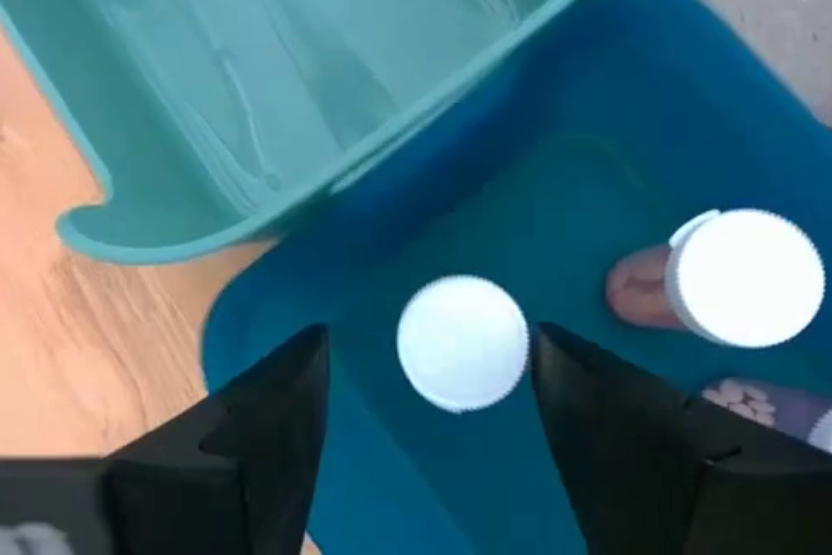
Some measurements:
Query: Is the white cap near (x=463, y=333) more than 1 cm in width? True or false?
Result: true
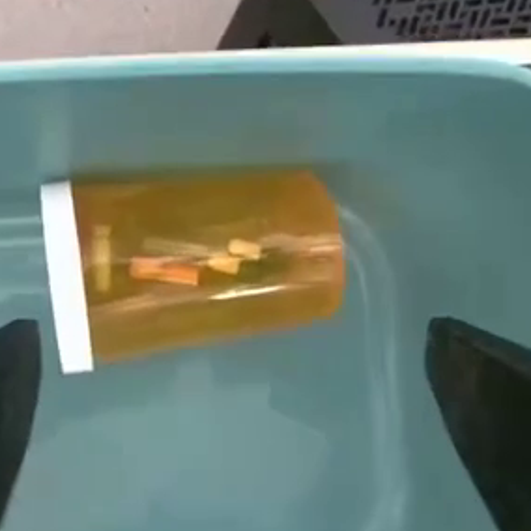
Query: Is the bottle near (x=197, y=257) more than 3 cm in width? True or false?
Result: true
